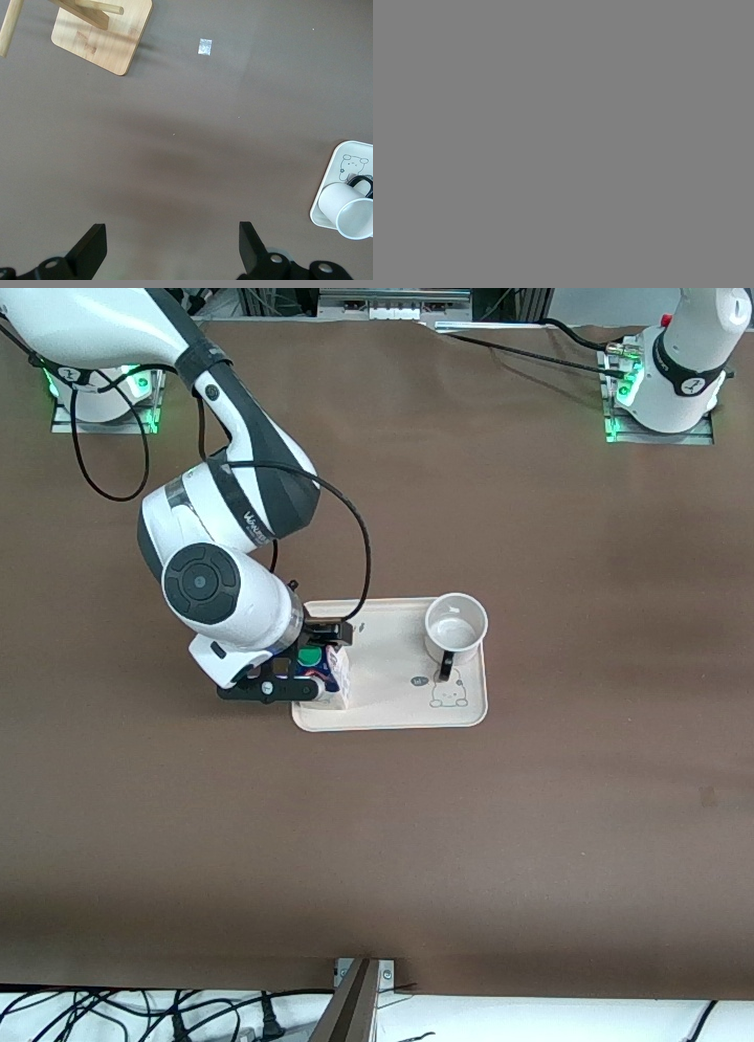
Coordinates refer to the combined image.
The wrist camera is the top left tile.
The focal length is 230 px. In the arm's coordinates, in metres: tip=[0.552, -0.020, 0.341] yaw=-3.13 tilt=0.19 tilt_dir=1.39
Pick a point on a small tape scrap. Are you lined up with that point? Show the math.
Small tape scrap: pixel (204, 47)
Spot straight below the gripper: (189, 128)
Offset right in the image ≈ 0.035 m
Offset up in the image ≈ 0.166 m
Image right, in the arm's axes = (cos(yaw), sin(yaw)) = (cos(-3.13), sin(-3.13)) = (-1.000, -0.012)
Image up, in the arm's axes = (-sin(yaw), cos(yaw)) = (0.012, -1.000)
Move = offset right × image right + offset up × image up = 0.035 × (-1.000, -0.012) + 0.166 × (0.012, -1.000) = (-0.033, -0.166) m
Goal = tip + move = (0.552, -0.020) + (-0.033, -0.166) = (0.519, -0.186) m
Distance to move = √((-0.033)² + (-0.166)²) = 0.169 m
Lined up (within 0.02 m)? 0.169 ≥ 0.02, so no
